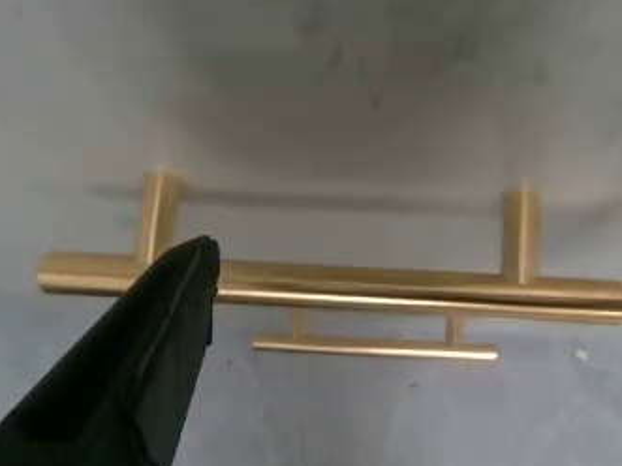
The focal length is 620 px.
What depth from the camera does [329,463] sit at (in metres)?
0.557

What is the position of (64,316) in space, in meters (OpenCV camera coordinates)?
(-0.236, 0.083, 0.640)

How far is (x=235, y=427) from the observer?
0.582 meters

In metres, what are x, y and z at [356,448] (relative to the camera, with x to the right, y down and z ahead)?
(0.042, 0.198, 0.557)

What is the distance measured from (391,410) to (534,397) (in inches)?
5.27

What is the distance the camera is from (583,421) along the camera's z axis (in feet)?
1.725

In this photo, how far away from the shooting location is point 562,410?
1.744ft

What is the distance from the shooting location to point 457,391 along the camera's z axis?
0.553 meters

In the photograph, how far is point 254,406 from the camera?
0.584 m

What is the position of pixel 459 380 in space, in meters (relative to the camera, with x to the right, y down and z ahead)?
(0.138, 0.138, 0.555)

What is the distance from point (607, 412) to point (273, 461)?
0.313 m

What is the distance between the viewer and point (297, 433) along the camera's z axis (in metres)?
0.570

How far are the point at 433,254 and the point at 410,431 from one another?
316 millimetres

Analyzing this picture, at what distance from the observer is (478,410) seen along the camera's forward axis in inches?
21.48

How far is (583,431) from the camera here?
523 millimetres
